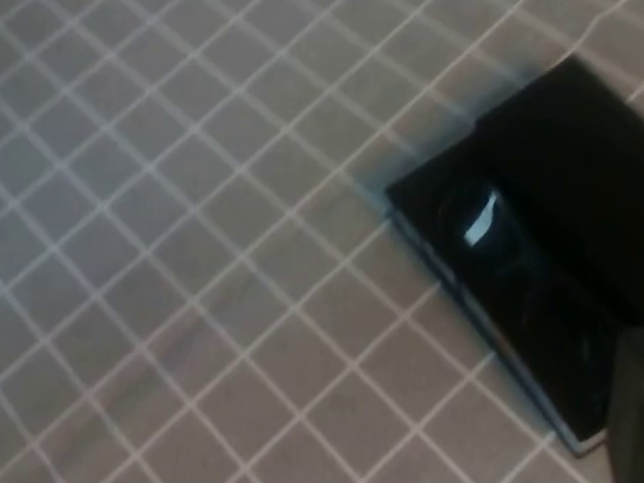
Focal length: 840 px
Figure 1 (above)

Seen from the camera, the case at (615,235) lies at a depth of 40 centimetres.
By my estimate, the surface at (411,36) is 54 centimetres from the camera.
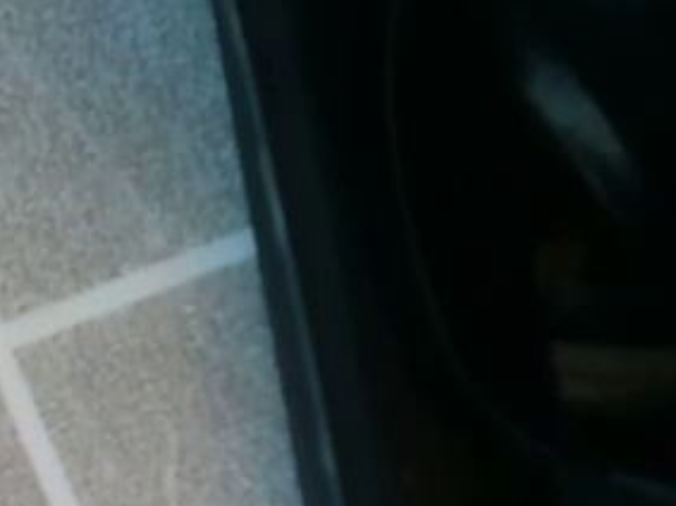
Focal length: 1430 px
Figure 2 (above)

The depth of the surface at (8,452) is 14 centimetres.
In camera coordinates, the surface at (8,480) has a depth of 14 centimetres.
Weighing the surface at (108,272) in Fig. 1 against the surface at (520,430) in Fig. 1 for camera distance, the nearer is the surface at (520,430) in Fig. 1.
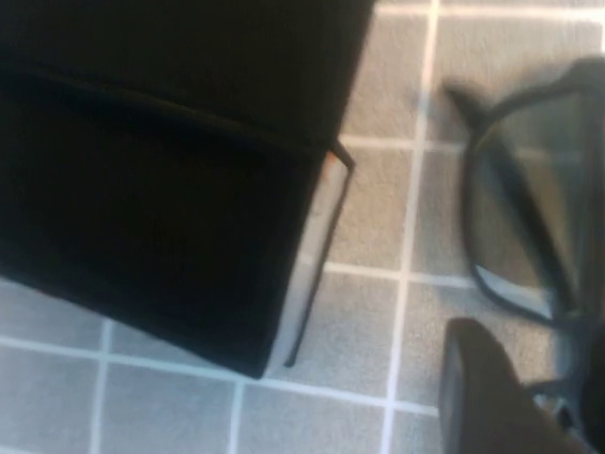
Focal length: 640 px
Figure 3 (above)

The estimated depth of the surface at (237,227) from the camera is 17 centimetres.
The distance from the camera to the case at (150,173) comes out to 18 centimetres.
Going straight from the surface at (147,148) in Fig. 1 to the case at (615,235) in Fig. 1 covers 30 centimetres.
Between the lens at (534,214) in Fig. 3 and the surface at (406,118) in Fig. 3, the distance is 5 centimetres.
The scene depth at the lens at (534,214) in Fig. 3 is 19 centimetres.
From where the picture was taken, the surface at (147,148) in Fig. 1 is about 54 centimetres away.
